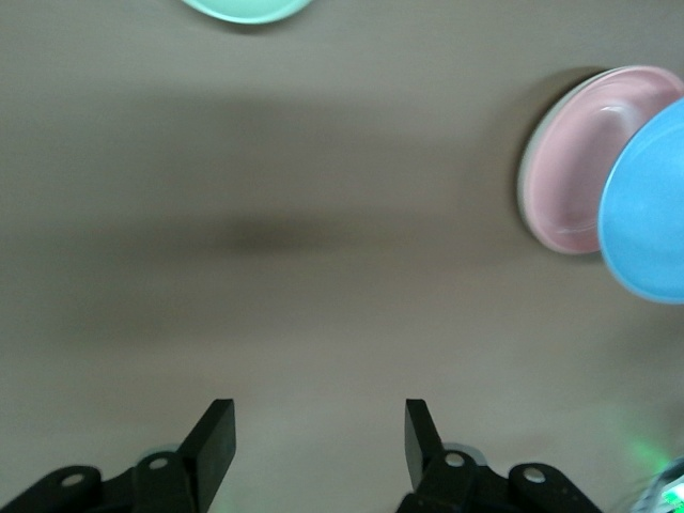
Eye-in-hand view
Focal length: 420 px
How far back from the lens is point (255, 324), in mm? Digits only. 470
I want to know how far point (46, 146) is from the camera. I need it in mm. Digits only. 346
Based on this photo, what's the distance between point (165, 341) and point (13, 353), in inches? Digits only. 5.8
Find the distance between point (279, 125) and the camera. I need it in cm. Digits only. 37.6
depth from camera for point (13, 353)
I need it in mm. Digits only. 424
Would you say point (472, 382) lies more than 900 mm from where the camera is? no
